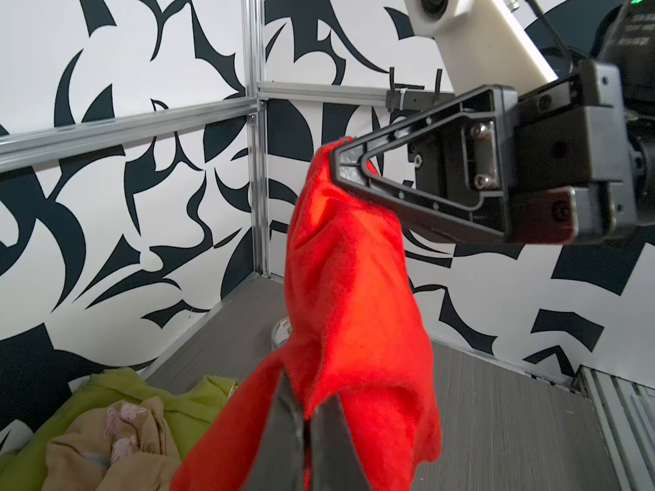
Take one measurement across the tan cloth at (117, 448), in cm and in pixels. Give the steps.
Actual size ≈ 16.4 cm
Opposite edges: (47, 448), (176, 448)
Apparent size = 176 - 47 = 129 px
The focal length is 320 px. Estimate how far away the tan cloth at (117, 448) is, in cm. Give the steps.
Distance = focal length × actual size / apparent size = 320 × 16.4 / 129 = 40.7 cm
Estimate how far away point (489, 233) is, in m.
0.13
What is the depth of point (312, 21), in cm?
64.6
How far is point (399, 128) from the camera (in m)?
0.14
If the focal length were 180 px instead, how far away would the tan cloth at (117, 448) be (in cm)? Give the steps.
Distance = focal length × actual size / apparent size = 180 × 16.4 / 129 = 22.9 cm
